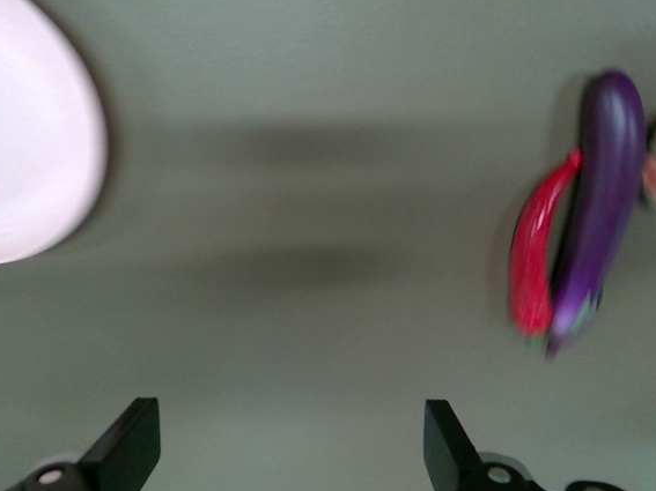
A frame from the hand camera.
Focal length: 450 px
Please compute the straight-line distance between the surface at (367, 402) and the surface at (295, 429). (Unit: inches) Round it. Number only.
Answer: 3
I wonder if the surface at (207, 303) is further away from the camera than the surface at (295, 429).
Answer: no
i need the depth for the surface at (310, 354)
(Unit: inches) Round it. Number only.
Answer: 16
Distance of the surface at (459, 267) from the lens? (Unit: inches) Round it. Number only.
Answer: 15
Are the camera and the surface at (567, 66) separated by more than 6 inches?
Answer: yes
